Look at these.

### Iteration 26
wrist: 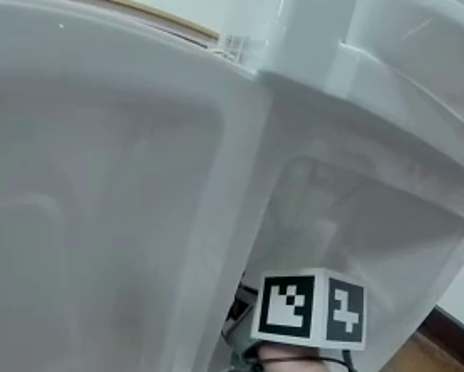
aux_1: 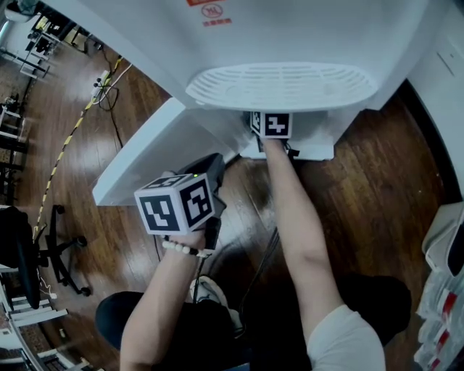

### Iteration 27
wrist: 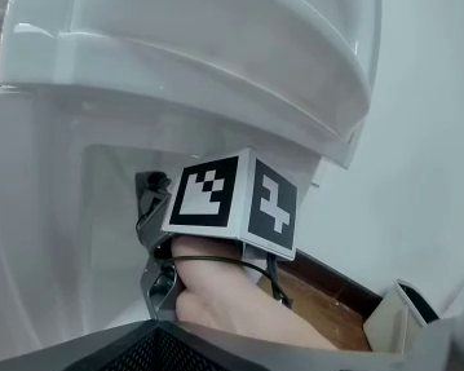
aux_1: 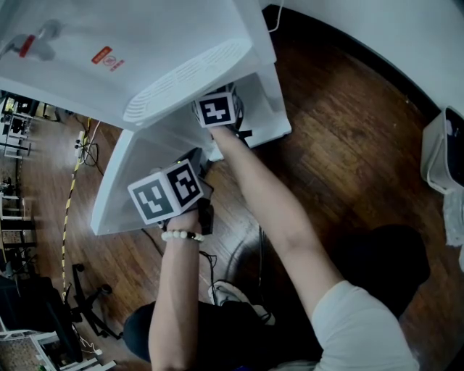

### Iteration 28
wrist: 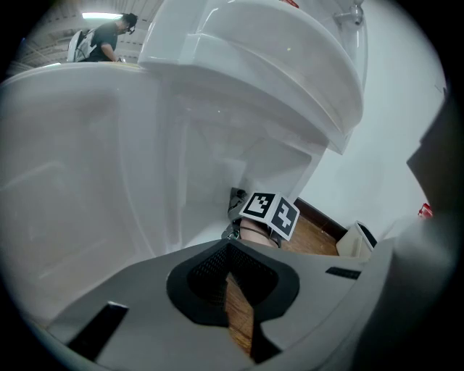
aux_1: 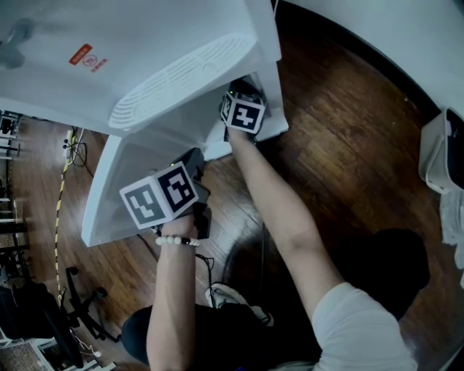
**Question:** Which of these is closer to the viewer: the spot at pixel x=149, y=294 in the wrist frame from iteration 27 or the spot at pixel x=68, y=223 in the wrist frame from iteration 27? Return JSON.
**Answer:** {"estimate": "spot at pixel x=68, y=223 in the wrist frame from iteration 27"}

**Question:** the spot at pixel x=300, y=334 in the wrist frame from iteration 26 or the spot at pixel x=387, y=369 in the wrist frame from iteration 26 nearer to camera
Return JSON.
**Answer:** {"estimate": "spot at pixel x=300, y=334 in the wrist frame from iteration 26"}

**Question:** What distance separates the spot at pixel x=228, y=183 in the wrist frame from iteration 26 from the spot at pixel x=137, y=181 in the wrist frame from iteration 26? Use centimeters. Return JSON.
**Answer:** {"estimate_cm": 4.3}

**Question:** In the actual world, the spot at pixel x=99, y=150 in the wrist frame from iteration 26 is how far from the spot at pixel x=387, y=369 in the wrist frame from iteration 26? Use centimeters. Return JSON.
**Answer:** {"estimate_cm": 65.6}

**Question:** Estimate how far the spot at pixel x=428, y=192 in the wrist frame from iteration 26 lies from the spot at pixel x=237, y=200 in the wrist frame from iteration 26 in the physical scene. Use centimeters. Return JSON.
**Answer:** {"estimate_cm": 15.6}

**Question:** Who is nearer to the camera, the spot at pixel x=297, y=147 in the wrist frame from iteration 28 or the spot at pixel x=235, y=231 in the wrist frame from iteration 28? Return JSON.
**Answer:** {"estimate": "spot at pixel x=297, y=147 in the wrist frame from iteration 28"}

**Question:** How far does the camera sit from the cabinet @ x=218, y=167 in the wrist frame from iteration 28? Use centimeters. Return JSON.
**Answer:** {"estimate_cm": 31.6}

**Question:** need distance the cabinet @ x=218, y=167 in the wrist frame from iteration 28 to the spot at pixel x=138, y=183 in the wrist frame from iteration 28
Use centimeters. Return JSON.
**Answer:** {"estimate_cm": 24.4}

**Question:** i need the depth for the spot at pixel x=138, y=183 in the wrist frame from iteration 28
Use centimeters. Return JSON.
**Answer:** {"estimate_cm": 8.1}

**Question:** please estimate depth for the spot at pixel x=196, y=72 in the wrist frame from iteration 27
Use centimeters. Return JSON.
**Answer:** {"estimate_cm": 8.4}

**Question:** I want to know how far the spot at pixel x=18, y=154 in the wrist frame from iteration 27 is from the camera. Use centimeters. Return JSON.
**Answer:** {"estimate_cm": 5.8}

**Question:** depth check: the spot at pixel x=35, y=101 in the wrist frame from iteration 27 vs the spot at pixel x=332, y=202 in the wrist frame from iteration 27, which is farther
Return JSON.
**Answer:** {"estimate": "spot at pixel x=332, y=202 in the wrist frame from iteration 27"}

